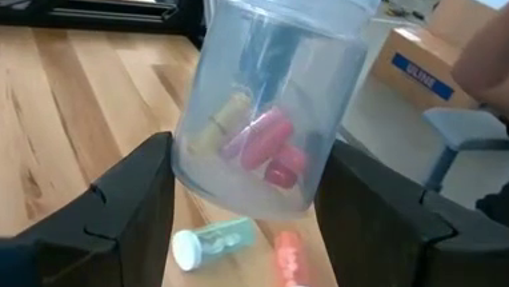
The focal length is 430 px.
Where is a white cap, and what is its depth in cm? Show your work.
Pixel: (185, 240)
Edge pixels: (187, 230), (187, 270)
Apparent size = 270 - 230 = 40 px
Real size ≈ 2.8 cm
Distance from the camera = focal length × real size / apparent size = 430 × 2.8 / 40 = 30.1 cm
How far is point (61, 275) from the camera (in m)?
0.039
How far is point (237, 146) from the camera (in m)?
0.089
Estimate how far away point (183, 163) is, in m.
0.094
